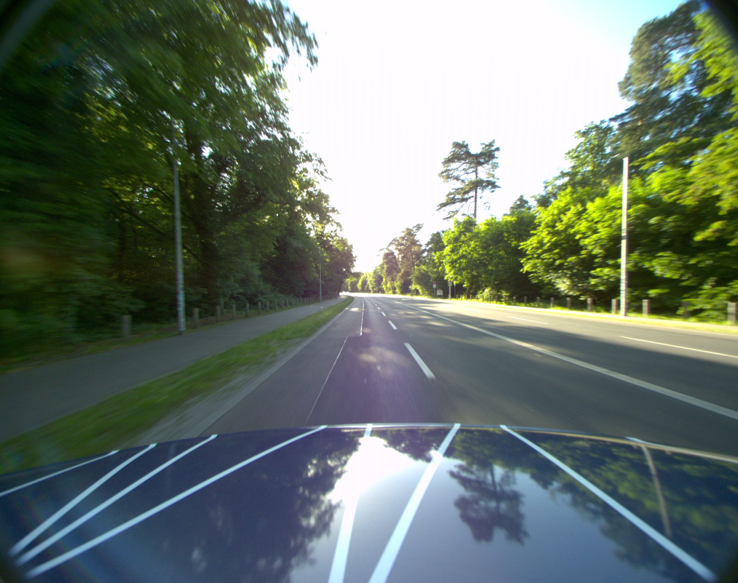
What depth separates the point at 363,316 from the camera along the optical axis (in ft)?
56.9

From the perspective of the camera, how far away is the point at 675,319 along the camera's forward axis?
43.5ft

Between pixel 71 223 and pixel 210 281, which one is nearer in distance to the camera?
pixel 71 223

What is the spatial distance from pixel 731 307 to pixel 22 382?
21.9m

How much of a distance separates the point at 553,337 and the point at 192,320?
16.3 meters

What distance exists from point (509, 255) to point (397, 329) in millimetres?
22630

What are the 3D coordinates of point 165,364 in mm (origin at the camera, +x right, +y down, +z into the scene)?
(-4914, 1687, 6212)

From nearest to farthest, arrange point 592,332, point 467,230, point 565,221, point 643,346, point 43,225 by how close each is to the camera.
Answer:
1. point 43,225
2. point 643,346
3. point 592,332
4. point 565,221
5. point 467,230

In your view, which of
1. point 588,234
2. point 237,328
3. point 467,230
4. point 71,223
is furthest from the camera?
point 467,230

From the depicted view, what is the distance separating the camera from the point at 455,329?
1077cm

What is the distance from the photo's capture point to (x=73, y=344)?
6870 millimetres

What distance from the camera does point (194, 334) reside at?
10657mm

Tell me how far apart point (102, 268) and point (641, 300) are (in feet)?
80.0

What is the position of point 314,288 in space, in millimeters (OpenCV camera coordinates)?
(-9623, -1082, 44866)

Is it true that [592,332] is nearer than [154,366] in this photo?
No

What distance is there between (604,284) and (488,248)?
631 inches

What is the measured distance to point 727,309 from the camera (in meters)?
11.0

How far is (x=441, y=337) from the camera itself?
29.6ft

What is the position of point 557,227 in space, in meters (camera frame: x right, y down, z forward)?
(15.48, -5.51, 21.45)

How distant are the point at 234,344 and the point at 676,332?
14.8 m

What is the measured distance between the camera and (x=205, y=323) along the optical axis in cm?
1357

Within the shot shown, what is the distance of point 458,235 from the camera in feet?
110

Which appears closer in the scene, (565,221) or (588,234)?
(588,234)
